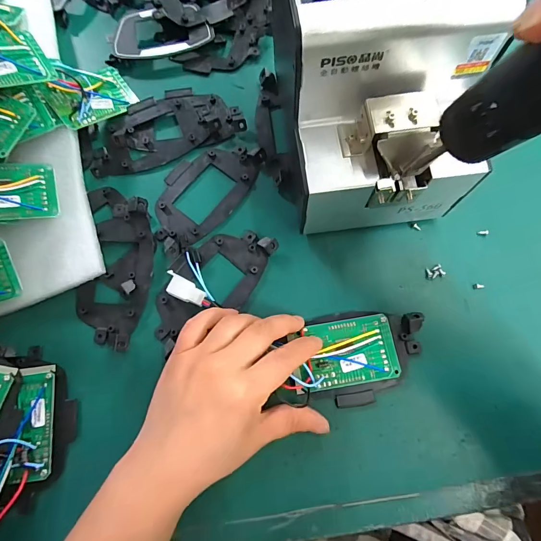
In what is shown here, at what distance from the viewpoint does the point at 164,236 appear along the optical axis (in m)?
0.31

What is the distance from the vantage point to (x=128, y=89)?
358 millimetres

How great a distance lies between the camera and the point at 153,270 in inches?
11.71

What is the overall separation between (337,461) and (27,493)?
0.23 m

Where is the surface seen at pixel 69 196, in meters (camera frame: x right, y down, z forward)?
(-0.172, -0.064, 0.298)

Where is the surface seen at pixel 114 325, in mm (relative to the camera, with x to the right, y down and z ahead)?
(-130, 46, 288)

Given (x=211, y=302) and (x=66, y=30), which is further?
(x=66, y=30)

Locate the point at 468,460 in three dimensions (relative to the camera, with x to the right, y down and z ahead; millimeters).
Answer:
(146, 140, 256)

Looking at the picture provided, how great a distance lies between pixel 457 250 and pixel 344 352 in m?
0.13

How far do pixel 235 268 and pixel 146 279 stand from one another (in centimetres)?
7.6

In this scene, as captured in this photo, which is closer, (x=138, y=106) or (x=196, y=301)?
(x=196, y=301)

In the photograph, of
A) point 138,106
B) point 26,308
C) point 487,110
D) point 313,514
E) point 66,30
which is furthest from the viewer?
point 66,30

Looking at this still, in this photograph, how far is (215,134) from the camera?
338mm

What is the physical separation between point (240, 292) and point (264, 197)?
90 mm

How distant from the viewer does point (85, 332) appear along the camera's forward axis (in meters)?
0.29

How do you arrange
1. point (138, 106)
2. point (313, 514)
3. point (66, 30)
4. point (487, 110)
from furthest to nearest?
point (66, 30)
point (138, 106)
point (313, 514)
point (487, 110)

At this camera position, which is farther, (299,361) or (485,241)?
(485,241)

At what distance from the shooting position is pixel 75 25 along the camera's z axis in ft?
1.27

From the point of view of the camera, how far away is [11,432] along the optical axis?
0.26 meters

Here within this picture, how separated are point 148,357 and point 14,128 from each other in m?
0.22

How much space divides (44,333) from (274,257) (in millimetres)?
202

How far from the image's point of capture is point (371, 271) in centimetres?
29.4

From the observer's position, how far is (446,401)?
0.873 feet
